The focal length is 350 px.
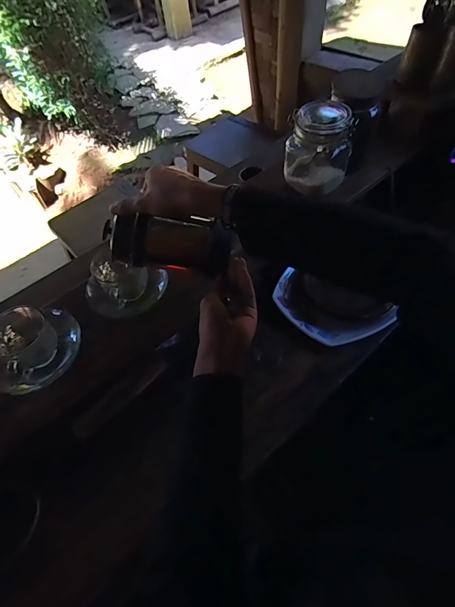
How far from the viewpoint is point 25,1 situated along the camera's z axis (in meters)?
2.034

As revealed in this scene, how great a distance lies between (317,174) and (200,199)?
1.322ft

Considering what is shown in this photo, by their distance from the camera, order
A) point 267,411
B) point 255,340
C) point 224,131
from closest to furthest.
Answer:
point 267,411 → point 255,340 → point 224,131

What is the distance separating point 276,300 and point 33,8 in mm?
2550

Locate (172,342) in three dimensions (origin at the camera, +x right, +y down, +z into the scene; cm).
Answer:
(-11.0, 7.9, 71.1)

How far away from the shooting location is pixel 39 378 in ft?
1.745

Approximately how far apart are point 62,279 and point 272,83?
1125mm

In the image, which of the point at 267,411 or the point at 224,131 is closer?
the point at 267,411

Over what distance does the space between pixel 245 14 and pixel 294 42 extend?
261mm

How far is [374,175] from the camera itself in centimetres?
75.0

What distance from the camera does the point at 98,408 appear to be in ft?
1.996

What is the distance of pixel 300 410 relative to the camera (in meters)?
0.621

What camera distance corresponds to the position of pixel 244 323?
457 millimetres

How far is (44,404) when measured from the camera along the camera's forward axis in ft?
1.840

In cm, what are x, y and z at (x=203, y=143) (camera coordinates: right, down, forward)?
(-9.8, -64.3, 140.0)

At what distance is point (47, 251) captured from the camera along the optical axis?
217.9 cm

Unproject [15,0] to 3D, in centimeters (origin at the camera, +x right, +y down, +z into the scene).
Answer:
(-124.3, -177.2, 201.5)

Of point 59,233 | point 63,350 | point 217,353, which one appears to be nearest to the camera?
point 217,353

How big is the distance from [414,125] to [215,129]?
89.6 centimetres

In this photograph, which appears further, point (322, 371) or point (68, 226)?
point (68, 226)

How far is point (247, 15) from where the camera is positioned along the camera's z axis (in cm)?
127.4

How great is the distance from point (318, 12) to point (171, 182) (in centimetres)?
114.8

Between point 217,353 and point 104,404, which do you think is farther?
point 104,404
